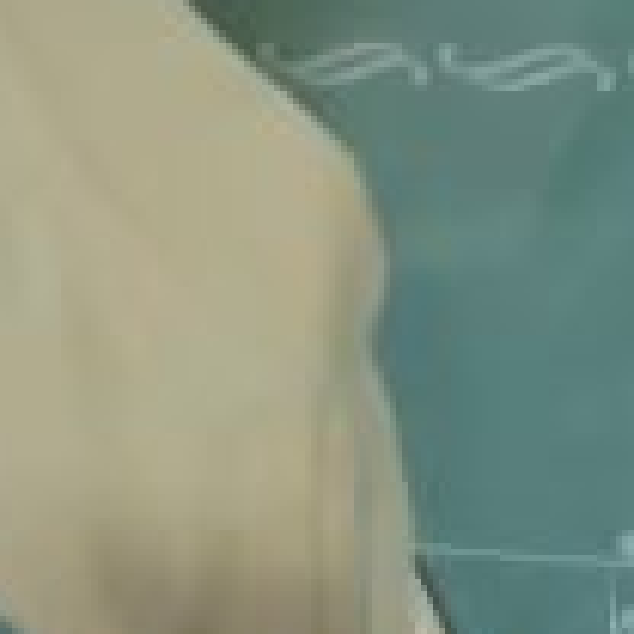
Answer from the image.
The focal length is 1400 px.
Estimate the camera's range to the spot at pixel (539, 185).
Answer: The spot at pixel (539, 185) sits about 284 millimeters away.
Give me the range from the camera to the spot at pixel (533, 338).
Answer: The depth is 299 millimeters.
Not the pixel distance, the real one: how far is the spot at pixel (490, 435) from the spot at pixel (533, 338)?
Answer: About 27 millimeters.
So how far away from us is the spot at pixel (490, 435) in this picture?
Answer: Looks like 312 millimeters.
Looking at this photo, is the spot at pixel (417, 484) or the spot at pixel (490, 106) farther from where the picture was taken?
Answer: It would be the spot at pixel (417, 484).
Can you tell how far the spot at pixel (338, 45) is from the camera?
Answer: That's 280 millimeters.
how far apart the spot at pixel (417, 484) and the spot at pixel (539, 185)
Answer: Approximately 78 millimeters.
